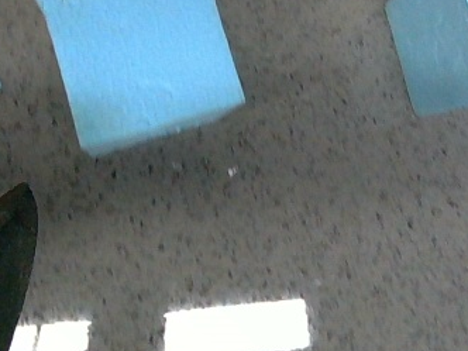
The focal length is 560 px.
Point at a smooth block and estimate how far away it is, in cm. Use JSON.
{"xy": [141, 48], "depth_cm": 18.7}
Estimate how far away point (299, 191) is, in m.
0.252
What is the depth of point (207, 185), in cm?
24.5
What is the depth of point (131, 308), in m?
0.231
